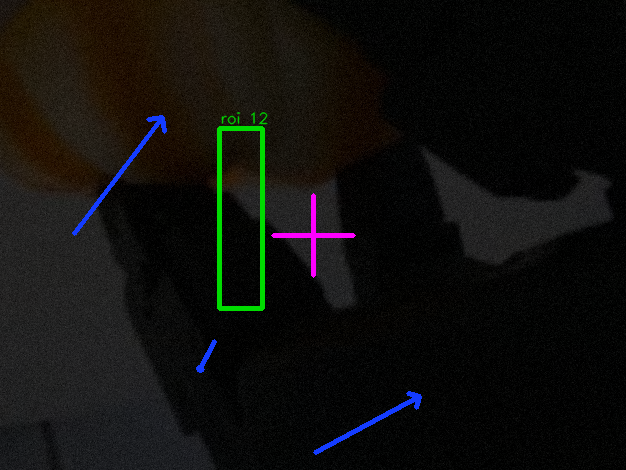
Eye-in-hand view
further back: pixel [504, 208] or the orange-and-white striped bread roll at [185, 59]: Pixel [504, 208]
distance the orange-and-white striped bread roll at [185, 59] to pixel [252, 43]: 1.3 centimeters
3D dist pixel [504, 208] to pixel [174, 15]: 31.1 centimeters
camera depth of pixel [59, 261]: 24.8 centimeters
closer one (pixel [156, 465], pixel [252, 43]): Pixel [252, 43]
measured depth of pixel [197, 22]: 12.7 centimeters
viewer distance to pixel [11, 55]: 13.8 centimeters
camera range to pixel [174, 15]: 12.8 centimeters
